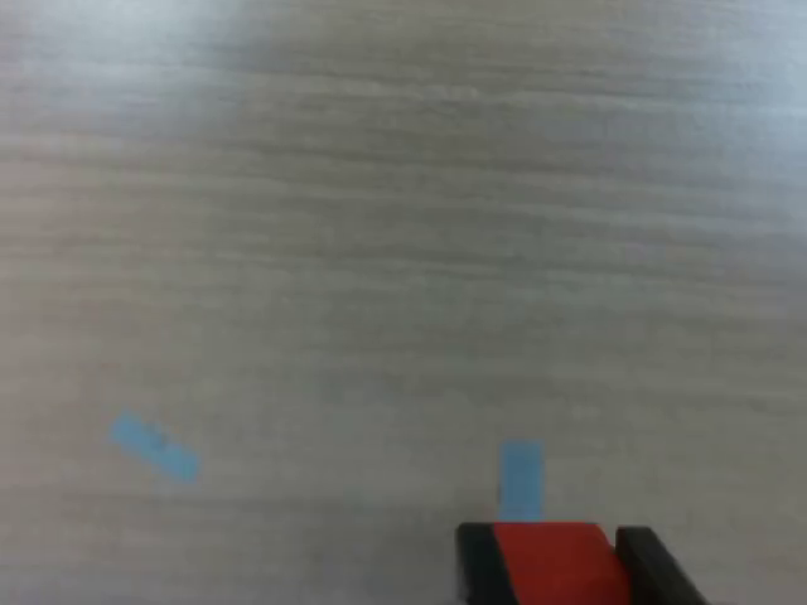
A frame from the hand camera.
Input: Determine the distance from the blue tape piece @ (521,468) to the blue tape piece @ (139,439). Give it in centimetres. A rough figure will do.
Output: 10 cm.
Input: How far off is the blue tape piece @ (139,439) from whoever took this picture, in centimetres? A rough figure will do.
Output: 19 cm.
